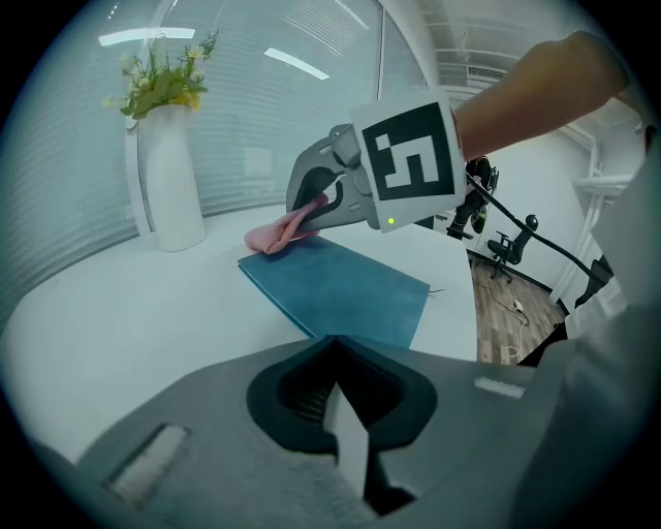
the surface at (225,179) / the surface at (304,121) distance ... 36.2 cm
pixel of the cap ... can't see any cap
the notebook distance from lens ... 17.9 cm
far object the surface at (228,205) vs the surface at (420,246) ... the surface at (228,205)
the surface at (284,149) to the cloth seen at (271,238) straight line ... 48.2 cm
